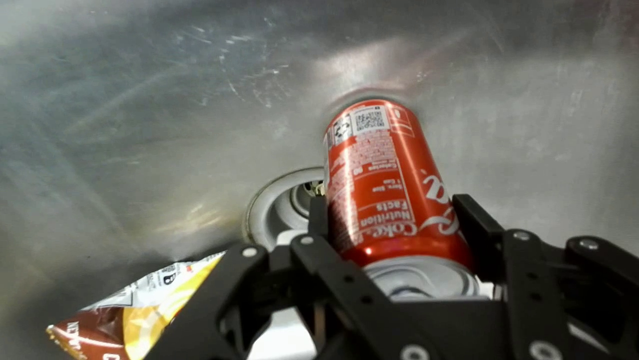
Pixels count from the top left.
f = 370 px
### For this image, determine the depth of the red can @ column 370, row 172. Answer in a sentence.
In camera coordinates, the red can @ column 370, row 172 has a depth of 15 centimeters.

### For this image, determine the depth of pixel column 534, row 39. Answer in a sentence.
In camera coordinates, pixel column 534, row 39 has a depth of 17 centimeters.

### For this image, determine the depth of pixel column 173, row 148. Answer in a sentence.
In camera coordinates, pixel column 173, row 148 has a depth of 20 centimeters.

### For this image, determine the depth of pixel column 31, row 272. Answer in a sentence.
In camera coordinates, pixel column 31, row 272 has a depth of 23 centimeters.

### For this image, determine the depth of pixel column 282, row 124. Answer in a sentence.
In camera coordinates, pixel column 282, row 124 has a depth of 19 centimeters.

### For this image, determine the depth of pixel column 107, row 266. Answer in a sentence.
In camera coordinates, pixel column 107, row 266 has a depth of 25 centimeters.

